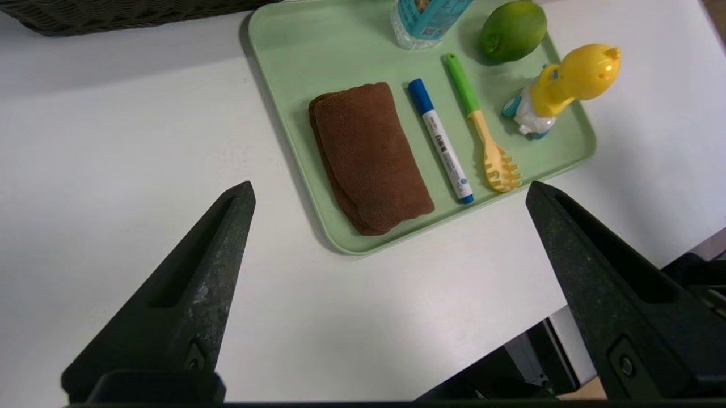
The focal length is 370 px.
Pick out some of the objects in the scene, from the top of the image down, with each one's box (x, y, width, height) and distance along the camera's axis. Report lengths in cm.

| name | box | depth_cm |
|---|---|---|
| light green tray | [249, 0, 347, 255] | 38.0 |
| blue plastic bottle | [391, 0, 82, 50] | 37.9 |
| green lime | [480, 1, 67, 61] | 39.9 |
| yellow toy figurine | [502, 44, 118, 95] | 35.0 |
| blue and white marker | [408, 79, 66, 125] | 38.5 |
| brown folded cloth | [309, 82, 125, 154] | 32.2 |

